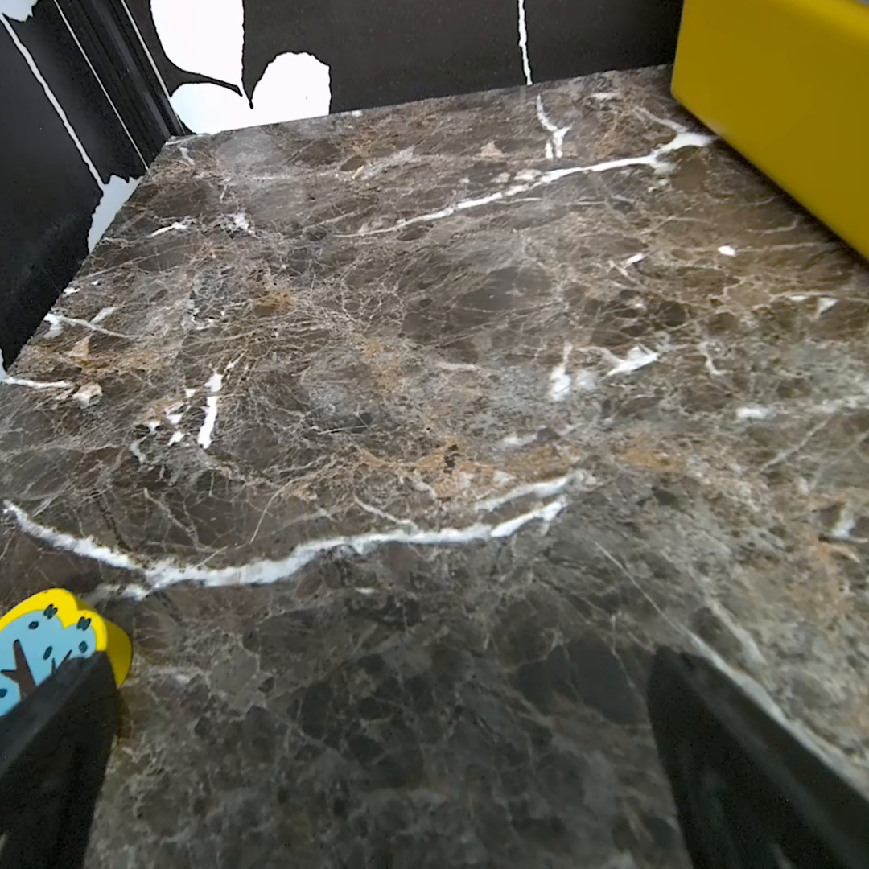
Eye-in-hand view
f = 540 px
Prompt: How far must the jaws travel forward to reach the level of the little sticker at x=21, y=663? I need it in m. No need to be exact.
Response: 0.05 meters

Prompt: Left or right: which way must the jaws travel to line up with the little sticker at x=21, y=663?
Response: Left

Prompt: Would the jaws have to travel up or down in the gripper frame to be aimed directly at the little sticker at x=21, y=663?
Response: Down

